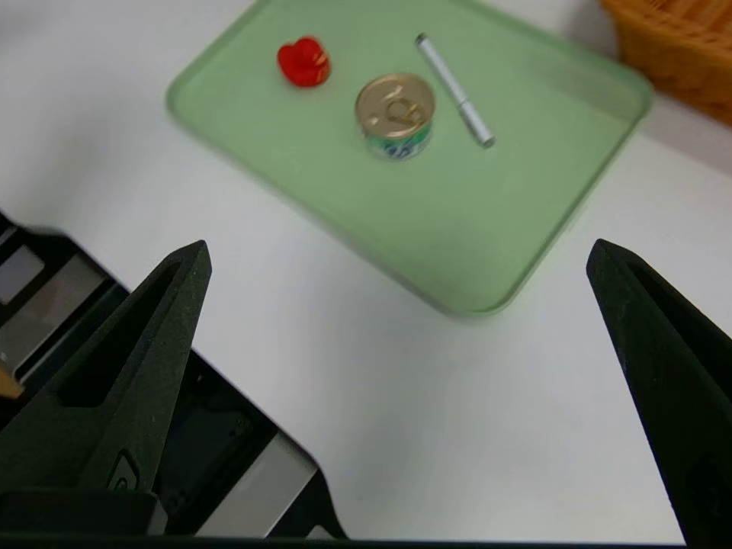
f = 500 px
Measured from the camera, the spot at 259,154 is 44cm away.
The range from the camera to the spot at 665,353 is 9cm.
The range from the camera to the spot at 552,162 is 41cm.
